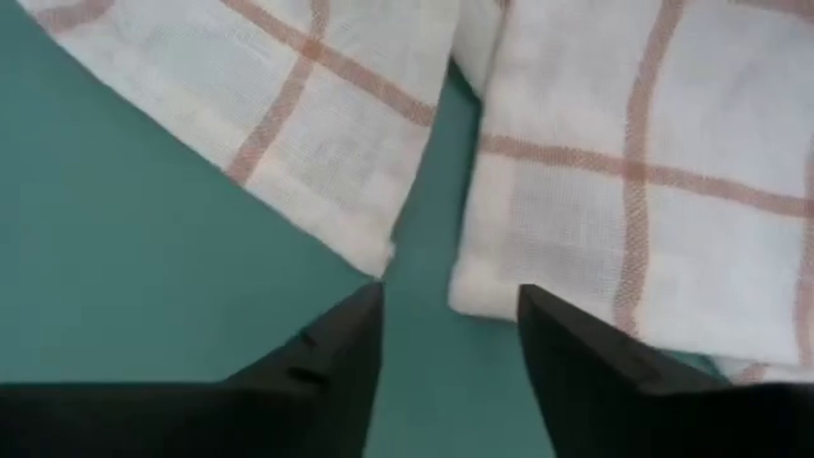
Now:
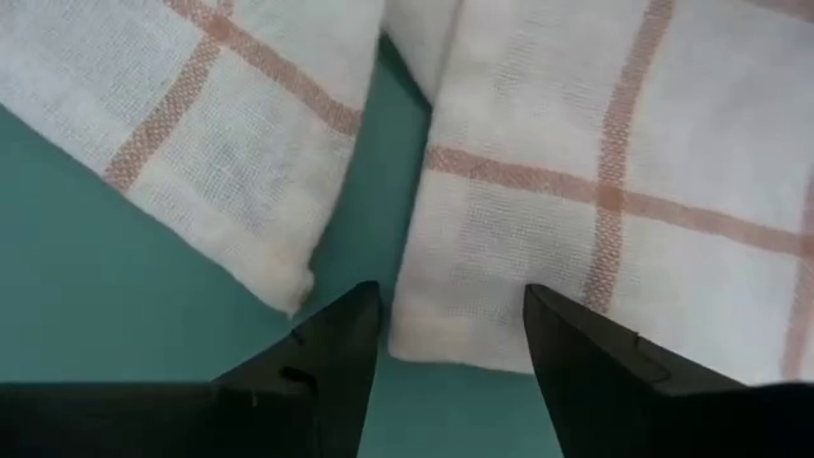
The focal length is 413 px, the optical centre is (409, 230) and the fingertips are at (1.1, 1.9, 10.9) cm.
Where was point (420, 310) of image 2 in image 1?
[476, 271]
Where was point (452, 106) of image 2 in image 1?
[499, 100]
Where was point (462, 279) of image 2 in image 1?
[513, 242]
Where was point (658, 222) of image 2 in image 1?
[677, 189]
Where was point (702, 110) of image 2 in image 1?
[712, 94]
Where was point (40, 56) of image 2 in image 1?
[176, 82]
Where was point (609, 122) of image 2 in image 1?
[631, 109]
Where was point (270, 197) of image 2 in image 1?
[358, 183]
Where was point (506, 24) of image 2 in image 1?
[542, 31]
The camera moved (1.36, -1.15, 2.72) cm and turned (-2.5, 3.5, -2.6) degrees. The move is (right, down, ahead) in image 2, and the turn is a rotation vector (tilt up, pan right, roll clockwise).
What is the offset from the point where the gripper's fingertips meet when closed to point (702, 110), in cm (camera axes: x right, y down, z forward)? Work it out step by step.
In image 1: (712, 94)
Lens distortion: small
Corrected for the turn = (712, 94) rotated by (2.5, -3.5, 2.6) degrees = (685, 93)
Parallax in x = 685 - 702 = -17 px
Pixels from centre = 685 - 409 = 276 px
Depth = (focal length · move right - pixels from centre · move ahead) / parallax = (413 · 1.36 - 276 · 2.72) / (-17) = (561.68 - 750.72) / (-17) = -189.04 / (-17) = 11.1 cm
Right of the camera = (x - centre x) · depth / focal length = (702 - 409) · 11.1 / 413 = 7.9 cm
Down from the camera = (y - centre y) · depth / focal length = (110 - 230) · 11.1 / 413 = -3.2 cm
From the fingertips = (right, down, depth) - fingertips = (7.9, -3.2, 11.1) - (1.1, 1.9, 10.9) = (6.8, -5.1, 0.2) cm
Would the fingertips close on that exact spot? no
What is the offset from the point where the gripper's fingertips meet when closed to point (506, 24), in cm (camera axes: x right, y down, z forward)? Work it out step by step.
In image 1: (542, 31)
Lens distortion: small
Corrected for the turn = (542, 31) rotated by (2.5, -3.5, 2.6) degrees = (526, 18)
Parallax in x = 526 - 506 = 20 px
Pixels from centre = 526 - 409 = 117 px
Depth = (focal length · move right - pixels from centre · move ahead) / parallax = (413 · 1.36 - 117 · 2.72) / 20 = (561.68 - 318.24) / 20 = 243.44 / 20 = 12.2 cm
Right of the camera = (x - centre x) · depth / focal length = (506 - 409) · 12.2 / 413 = 2.9 cm
Down from the camera = (y - centre y) · depth / focal length = (24 - 230) · 12.2 / 413 = -6.1 cm
From the fingertips = (right, down, depth) - fingertips = (2.9, -6.1, 12.2) - (1.1, 1.9, 10.9) = (1.8, -8.0, 1.3) cm
Would the fingertips close on that exact spot? no
